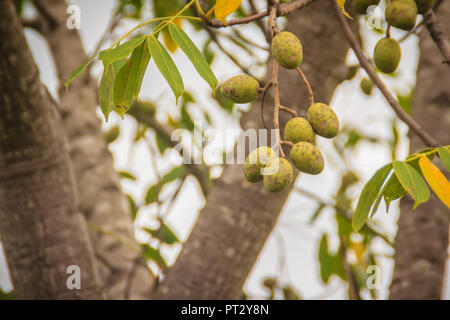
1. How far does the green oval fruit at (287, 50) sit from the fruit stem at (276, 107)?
Approx. 78 mm.
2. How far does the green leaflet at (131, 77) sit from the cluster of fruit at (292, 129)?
Approx. 238 mm.
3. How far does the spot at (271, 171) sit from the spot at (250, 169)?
Approx. 36 mm.
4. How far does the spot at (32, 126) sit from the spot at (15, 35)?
Approx. 170 mm.
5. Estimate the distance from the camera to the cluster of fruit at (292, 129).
Approx. 975 mm.
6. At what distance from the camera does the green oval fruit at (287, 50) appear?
Approx. 941 mm.
